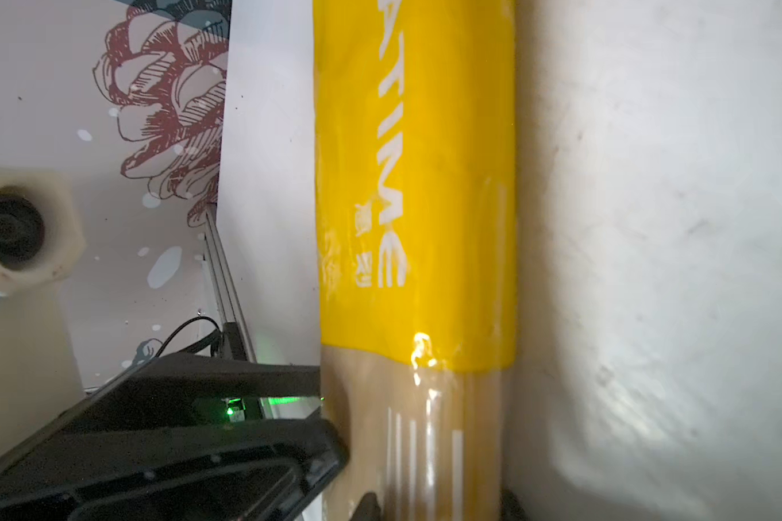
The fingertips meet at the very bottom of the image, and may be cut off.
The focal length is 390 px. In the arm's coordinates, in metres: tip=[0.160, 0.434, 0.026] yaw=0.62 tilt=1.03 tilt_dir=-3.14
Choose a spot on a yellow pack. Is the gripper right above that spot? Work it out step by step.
Yellow pack: at (411, 12)
Going straight down, the gripper lands at: (479, 493)
Error right in the picture ≈ 0.013 m (measured in the arm's xy plane; from this camera angle, the point appears left of the landing spot)
Error up in the picture ≈ 0.104 m
Picture right, in the arm's axes = (cos(yaw), sin(yaw)) = (cos(0.62), sin(0.62)) = (0.814, 0.581)
Picture up, in the arm's axes = (-sin(yaw), cos(yaw)) = (-0.581, 0.814)
Move = error right * picture right + error up * picture up = 0.013 * (0.814, 0.581) + 0.104 * (-0.581, 0.814) = (-0.050, 0.092) m
Goal = tip + move = (0.160, 0.434) + (-0.050, 0.092) = (0.110, 0.526) m
Distance to move = sqrt((-0.050)^2 + 0.092^2) = 0.105 m
Lined up (within 0.02 m)? 0.105 >= 0.02, so no
